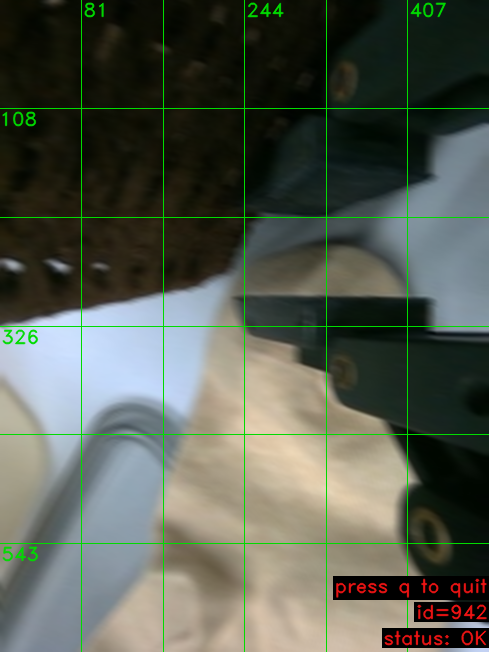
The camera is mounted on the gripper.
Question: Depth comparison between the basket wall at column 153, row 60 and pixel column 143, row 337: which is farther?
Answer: Pixel column 143, row 337

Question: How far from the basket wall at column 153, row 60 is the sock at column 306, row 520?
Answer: 0.109 meters

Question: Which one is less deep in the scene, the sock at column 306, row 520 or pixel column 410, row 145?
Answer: Pixel column 410, row 145

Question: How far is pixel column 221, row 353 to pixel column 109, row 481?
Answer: 0.091 meters

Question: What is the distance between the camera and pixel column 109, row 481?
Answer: 0.185 meters

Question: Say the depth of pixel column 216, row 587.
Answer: 0.133 meters

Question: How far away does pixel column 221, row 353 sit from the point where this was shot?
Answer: 0.130 meters

